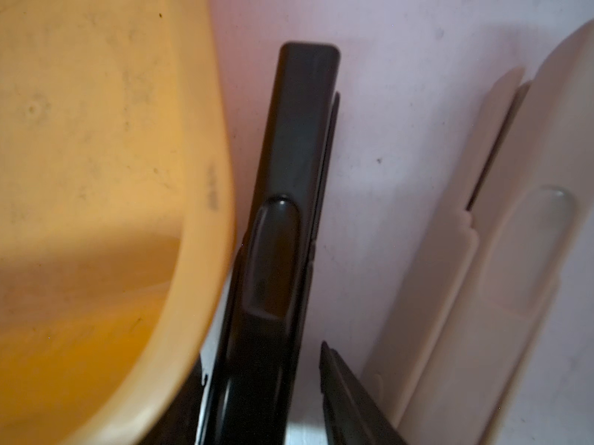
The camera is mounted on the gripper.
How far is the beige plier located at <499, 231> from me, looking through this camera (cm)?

Approximately 8.0 cm

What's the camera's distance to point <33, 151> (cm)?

Approximately 11.0 cm

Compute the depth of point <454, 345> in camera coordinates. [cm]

Approximately 7.8 cm

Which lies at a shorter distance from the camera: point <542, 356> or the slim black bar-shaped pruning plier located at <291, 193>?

The slim black bar-shaped pruning plier located at <291, 193>

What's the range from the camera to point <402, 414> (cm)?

Approximately 7.6 cm

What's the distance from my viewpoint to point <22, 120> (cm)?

Approximately 11.2 cm

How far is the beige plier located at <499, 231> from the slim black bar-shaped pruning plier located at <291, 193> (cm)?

Approximately 6.1 cm

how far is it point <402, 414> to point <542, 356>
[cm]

Approximately 7.0 cm

